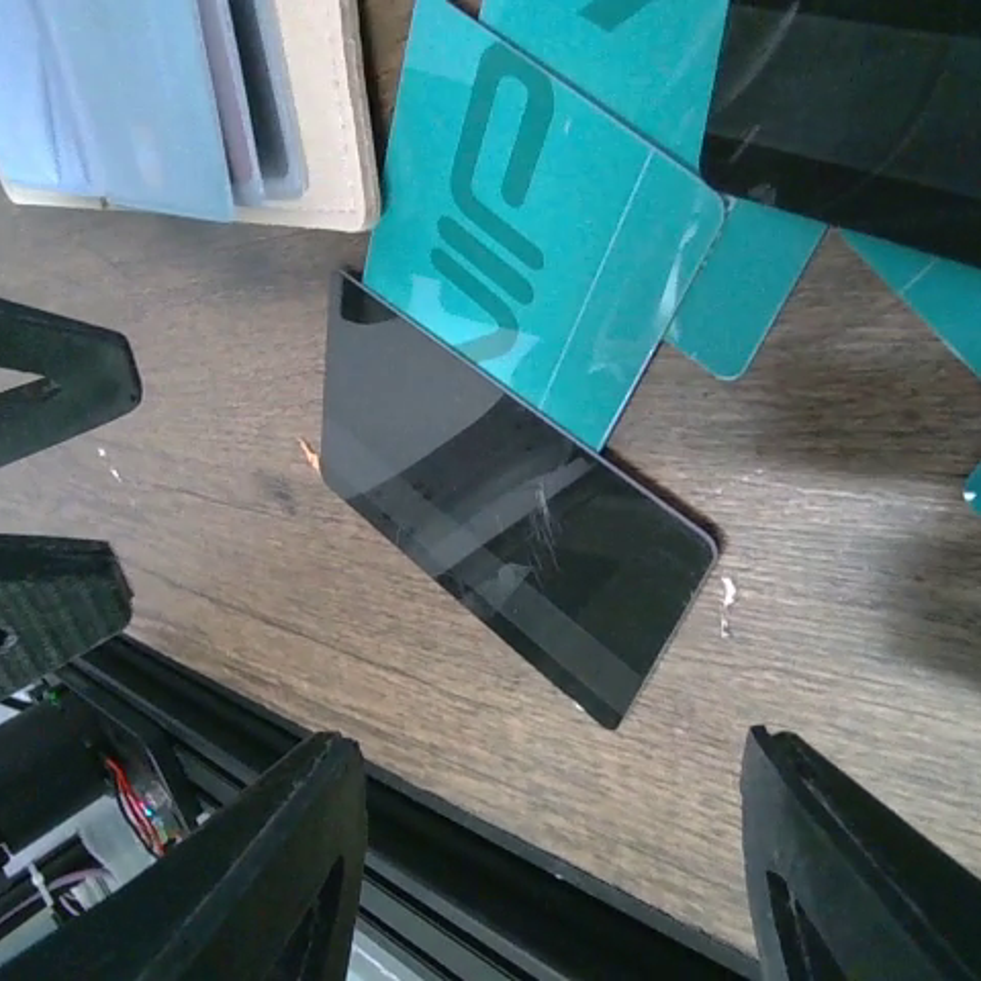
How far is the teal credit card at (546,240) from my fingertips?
The separation between the fingertips and the teal credit card at (546,240) measures 0.071 metres.

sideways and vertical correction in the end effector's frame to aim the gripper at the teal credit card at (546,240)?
The alignment correction needed for the teal credit card at (546,240) in the end effector's frame is 0.001 metres to the left and 0.056 metres up.

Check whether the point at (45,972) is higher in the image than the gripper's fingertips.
No.

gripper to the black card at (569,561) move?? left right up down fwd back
Seen from the gripper's frame, the fingertips reach the black card at (569,561) by moving 0.003 metres to the right, 0.003 metres up and 0.047 metres forward.

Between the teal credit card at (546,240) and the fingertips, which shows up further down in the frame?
In the frame, the fingertips appear further down.

